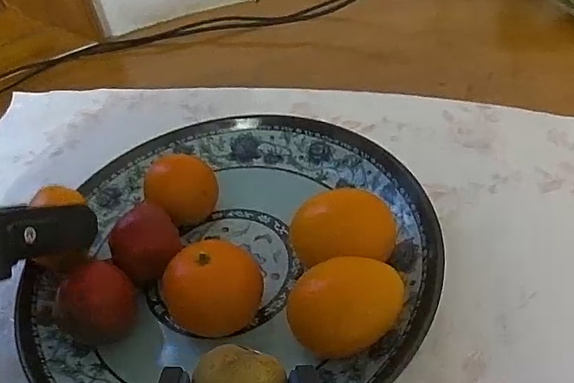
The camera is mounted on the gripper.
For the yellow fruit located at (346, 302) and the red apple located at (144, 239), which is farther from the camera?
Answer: the red apple
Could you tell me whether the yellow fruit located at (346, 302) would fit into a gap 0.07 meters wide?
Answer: yes
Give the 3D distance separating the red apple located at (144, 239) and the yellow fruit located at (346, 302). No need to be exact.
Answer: approximately 8 centimeters
